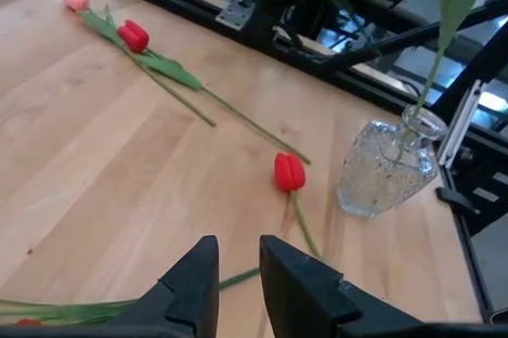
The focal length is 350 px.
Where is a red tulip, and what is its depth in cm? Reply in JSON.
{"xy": [133, 35], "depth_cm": 49.9}
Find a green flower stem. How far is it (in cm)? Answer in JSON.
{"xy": [261, 130], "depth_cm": 47.8}
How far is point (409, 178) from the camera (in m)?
0.359
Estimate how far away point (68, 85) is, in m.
0.423
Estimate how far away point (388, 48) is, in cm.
59.2
